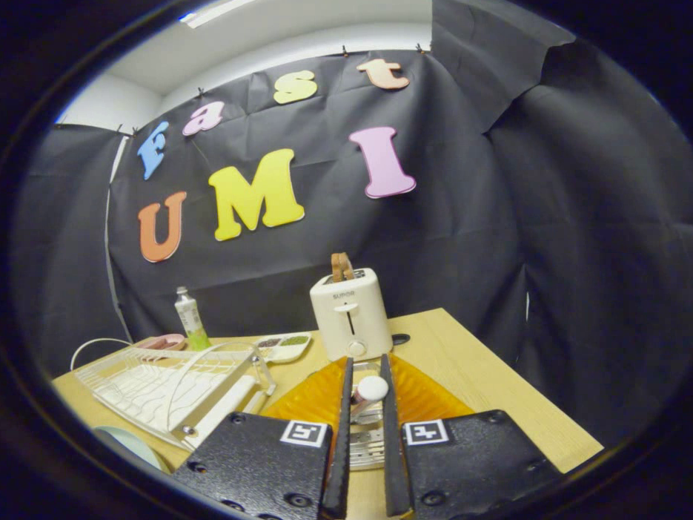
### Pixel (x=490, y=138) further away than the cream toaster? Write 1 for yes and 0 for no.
1

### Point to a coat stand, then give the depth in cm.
I don't see a coat stand.

